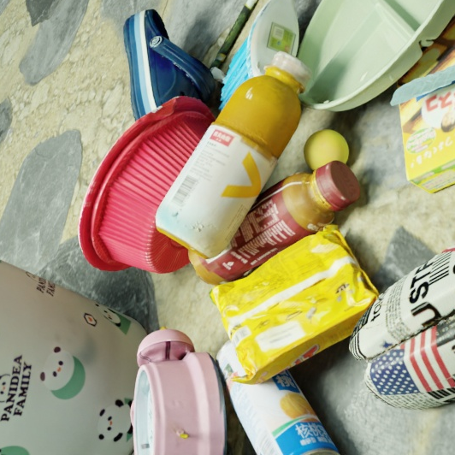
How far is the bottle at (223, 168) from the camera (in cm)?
68.2
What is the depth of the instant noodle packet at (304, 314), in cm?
62.3
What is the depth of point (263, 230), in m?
0.673
